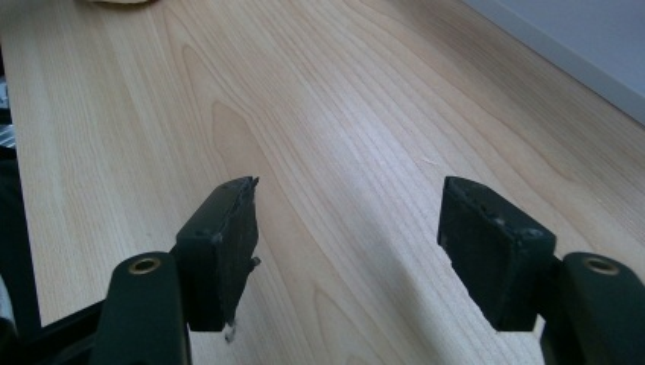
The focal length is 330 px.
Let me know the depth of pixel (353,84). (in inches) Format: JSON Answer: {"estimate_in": 7.6}
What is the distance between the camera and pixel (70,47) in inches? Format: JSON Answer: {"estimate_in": 9.6}
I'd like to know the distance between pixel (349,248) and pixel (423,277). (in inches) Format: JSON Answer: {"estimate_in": 1.4}
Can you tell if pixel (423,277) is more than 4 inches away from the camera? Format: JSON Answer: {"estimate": true}
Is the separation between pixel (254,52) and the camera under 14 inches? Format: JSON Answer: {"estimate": true}
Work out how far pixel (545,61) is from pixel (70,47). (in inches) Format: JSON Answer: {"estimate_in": 12.5}
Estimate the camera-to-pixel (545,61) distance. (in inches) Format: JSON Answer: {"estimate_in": 7.2}
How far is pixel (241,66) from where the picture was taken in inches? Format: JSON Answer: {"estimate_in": 8.3}
